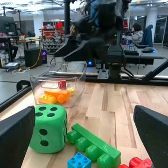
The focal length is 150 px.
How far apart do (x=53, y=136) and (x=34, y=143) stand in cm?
4.6

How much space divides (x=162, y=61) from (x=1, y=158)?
3.974ft

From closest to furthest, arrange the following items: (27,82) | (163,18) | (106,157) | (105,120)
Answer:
(106,157) → (105,120) → (27,82) → (163,18)

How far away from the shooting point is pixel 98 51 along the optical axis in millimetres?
398

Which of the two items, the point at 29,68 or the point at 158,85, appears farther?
the point at 29,68

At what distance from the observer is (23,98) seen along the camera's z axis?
22.69 inches

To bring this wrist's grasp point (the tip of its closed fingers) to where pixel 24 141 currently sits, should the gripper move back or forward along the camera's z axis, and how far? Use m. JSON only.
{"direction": "back", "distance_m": 0.025}

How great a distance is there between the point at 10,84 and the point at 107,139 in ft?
10.364

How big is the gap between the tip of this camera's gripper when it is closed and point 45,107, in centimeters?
25.1

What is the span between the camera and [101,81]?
75.9 cm

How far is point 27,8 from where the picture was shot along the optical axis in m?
4.722

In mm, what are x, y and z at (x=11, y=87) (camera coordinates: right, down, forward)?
(-1445, 80, 2914)

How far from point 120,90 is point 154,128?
0.586 m

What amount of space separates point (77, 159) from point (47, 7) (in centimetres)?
525.7

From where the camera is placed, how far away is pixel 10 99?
0.533m

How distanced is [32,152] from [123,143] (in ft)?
0.669

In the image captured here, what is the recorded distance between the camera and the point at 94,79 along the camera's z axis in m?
0.764

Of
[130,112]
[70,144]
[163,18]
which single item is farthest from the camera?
[163,18]

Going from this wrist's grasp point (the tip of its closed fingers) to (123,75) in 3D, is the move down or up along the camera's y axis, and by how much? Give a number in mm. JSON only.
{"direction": "up", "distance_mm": 64}

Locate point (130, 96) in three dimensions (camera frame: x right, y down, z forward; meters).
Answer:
(0.179, 0.048, 0.603)

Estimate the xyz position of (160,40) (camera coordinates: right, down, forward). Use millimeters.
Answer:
(2369, -1354, 4875)

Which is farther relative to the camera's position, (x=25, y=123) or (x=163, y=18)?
(x=163, y=18)

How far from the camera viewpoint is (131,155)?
318mm

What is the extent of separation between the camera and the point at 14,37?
11.961ft

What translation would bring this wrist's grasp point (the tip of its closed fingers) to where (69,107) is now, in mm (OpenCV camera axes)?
(-53, 59, 406)

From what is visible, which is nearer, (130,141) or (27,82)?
(130,141)

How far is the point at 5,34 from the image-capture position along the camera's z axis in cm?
357.8
